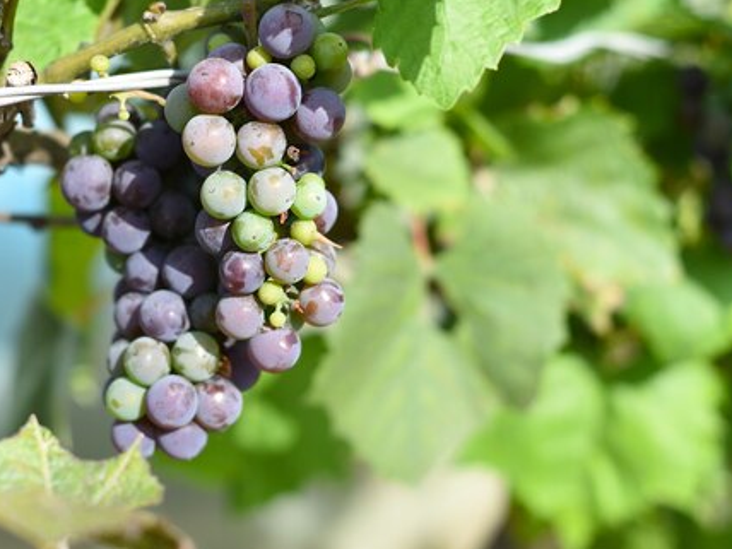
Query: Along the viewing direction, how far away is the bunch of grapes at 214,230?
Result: 50.2 centimeters.
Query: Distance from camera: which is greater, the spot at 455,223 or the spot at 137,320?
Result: The spot at 455,223.
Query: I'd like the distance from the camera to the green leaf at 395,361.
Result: 75.7 centimeters.
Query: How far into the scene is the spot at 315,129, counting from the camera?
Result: 49.7 centimeters.
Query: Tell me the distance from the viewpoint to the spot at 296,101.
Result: 49.0 centimeters.
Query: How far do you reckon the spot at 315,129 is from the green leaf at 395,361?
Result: 28.3 centimeters.
